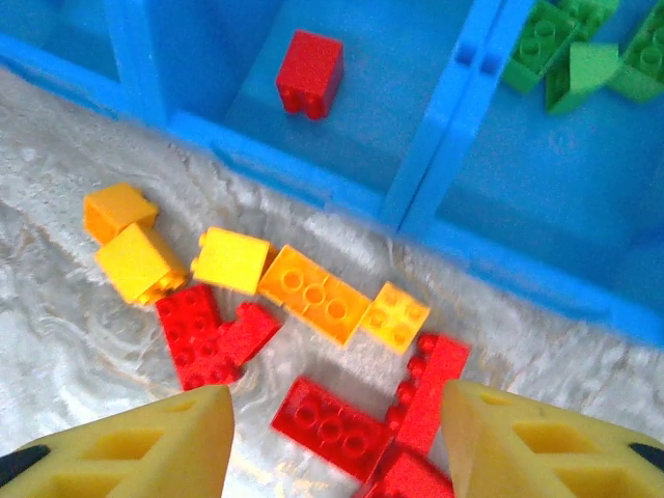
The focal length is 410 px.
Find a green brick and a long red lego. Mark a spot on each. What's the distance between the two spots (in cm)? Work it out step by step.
Green brick: at (591, 64), depth: about 24.1 cm
Long red lego: at (342, 435), depth: about 23.2 cm
Difference across the image: about 26.5 cm
Depth difference = 24.1 - 23.2 = 0.9 cm
Straight-line distance = sqrt(difference across the image^2 + depth difference^2) = sqrt(26.5^2 + 0.9^2) = 26.5 cm
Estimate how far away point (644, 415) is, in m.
0.24
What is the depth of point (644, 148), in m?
0.26
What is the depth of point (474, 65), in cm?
16.3
